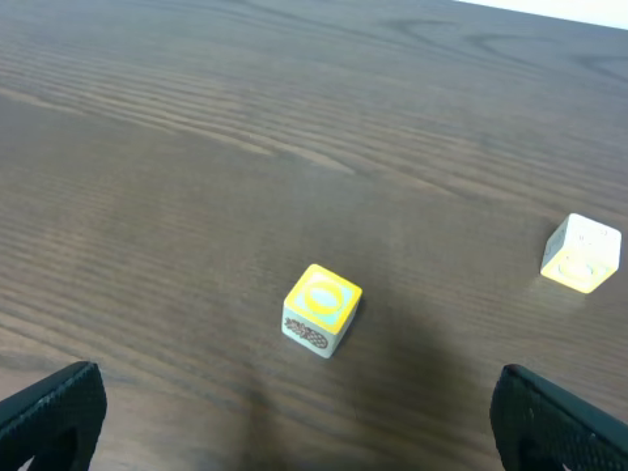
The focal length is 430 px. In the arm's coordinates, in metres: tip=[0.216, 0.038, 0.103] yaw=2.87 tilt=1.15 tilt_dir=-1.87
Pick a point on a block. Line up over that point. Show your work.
Block: pixel (322, 300)
Going straight down, the gripper lands: below the picture
Error right in the picture ≈ 0.020 m
Error up in the picture ≈ 0.074 m
Picture right, in the arm's axes = (cos(yaw), sin(yaw)) = (cos(2.87), sin(2.87)) = (-0.963, 0.268)
Picture up, in the arm's axes = (-sin(yaw), cos(yaw)) = (-0.268, -0.963)
Move = error right * picture right + error up * picture up = 0.020 * (-0.963, 0.268) + 0.074 * (-0.268, -0.963) = (-0.039, -0.066) m
Target = tip + move = (0.216, 0.038) + (-0.039, -0.066) = (0.177, -0.028) m
Distance to move = sqrt((-0.039)^2 + (-0.066)^2) = 0.077 m
Already lined up (within 0.02 m)? 0.077 >= 0.02, so no
